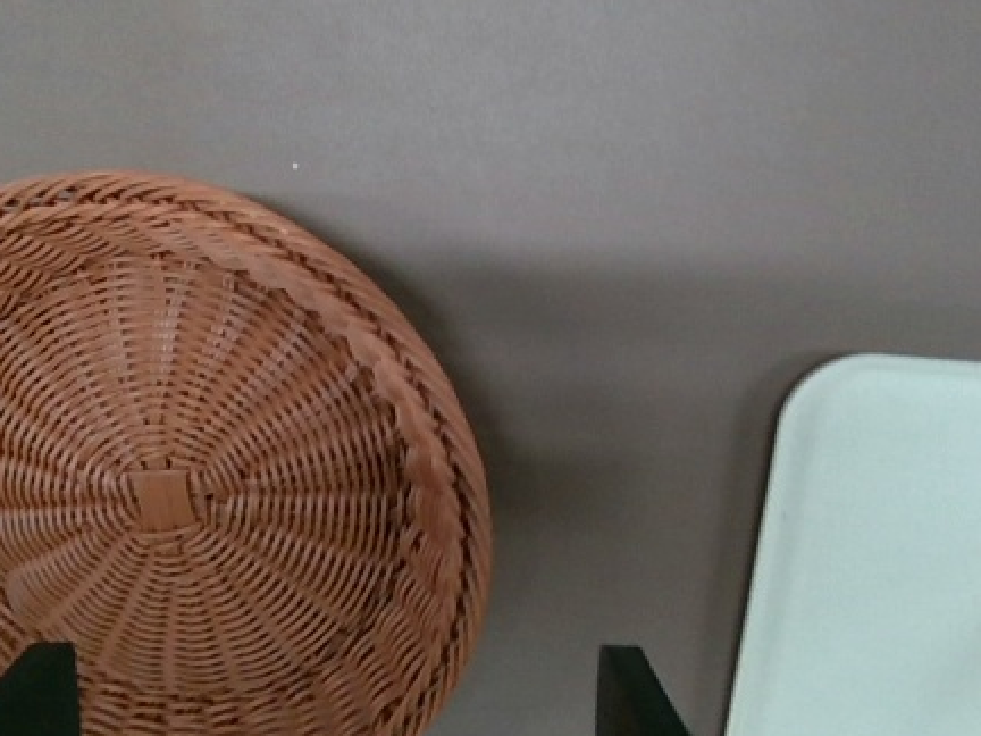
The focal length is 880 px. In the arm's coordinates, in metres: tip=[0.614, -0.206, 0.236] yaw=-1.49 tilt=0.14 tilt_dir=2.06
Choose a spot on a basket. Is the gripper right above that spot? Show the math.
Basket: at (148, 489)
Spot straight below the gripper: (433, 411)
Gap right in the picture ≈ -0.134 m
Gap up in the picture ≈ -0.050 m
Picture right, in the arm's axes = (cos(yaw), sin(yaw)) = (cos(-1.49), sin(-1.49)) = (0.081, -0.997)
Picture up, in the arm's axes = (-sin(yaw), cos(yaw)) = (0.997, 0.081)
Move = gap right × picture right + gap up × picture up = -0.134 × (0.081, -0.997) + (-0.050) × (0.997, 0.081) = (-0.061, 0.130) m
Target = tip + move = (0.614, -0.206) + (-0.061, 0.130) = (0.553, -0.076) m
Length of the move = √((-0.061)² + 0.130²) = 0.144 m
Lined up (within 0.02 m)? 0.144 ≥ 0.02, so no
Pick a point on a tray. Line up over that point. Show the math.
Tray: at (950, 566)
Spot straight below the gripper: (433, 411)
Gap right in the picture ≈ 0.220 m
Gap up in the picture ≈ -0.081 m
Picture right, in the arm's axes = (cos(yaw), sin(yaw)) = (cos(-1.49), sin(-1.49)) = (0.081, -0.997)
Picture up, in the arm's axes = (-sin(yaw), cos(yaw)) = (0.997, 0.081)
Move = gap right × picture right + gap up × picture up = 0.220 × (0.081, -0.997) + (-0.081) × (0.997, 0.081) = (-0.063, -0.226) m
Target = tip + move = (0.614, -0.206) + (-0.063, -0.226) = (0.551, -0.432) m
Length of the move = √((-0.063)² + (-0.226)²) = 0.235 m
Lined up before the move (within 0.02 m)? 0.235 ≥ 0.02, so no
